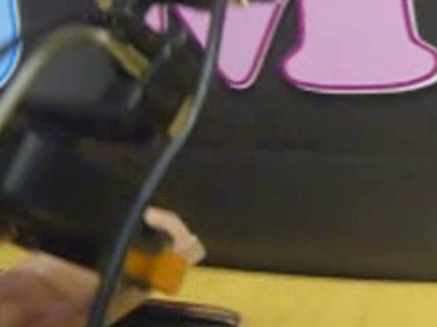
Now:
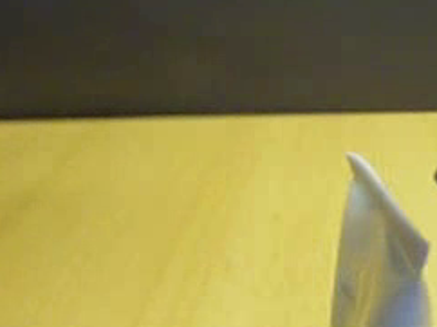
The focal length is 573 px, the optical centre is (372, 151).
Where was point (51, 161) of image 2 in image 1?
[354, 321]
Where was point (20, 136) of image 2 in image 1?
[318, 294]
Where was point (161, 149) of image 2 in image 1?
[433, 316]
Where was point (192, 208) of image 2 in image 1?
out of view
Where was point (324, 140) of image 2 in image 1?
out of view
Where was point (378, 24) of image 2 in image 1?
out of view
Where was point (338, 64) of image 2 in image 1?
out of view
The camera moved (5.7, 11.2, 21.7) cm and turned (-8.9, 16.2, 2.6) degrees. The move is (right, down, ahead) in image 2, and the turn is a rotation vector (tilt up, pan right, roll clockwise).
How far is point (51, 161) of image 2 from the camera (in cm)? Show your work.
Same point in image 1: (354, 321)
Lens distortion: too large to triangulate
Depth ≈ 37.9 cm
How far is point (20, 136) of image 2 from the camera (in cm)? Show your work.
Same point in image 1: (318, 294)
Lens distortion: too large to triangulate
Depth ≈ 42.1 cm
